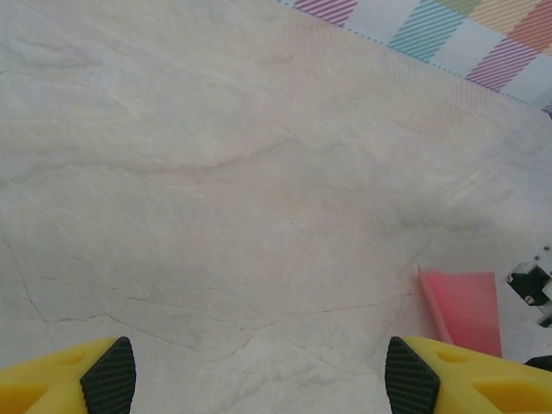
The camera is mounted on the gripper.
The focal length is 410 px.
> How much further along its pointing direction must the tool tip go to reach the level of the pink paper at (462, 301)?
21.9 cm.
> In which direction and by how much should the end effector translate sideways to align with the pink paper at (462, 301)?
18.4 cm to the right.
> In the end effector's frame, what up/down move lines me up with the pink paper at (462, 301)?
16.4 cm down.
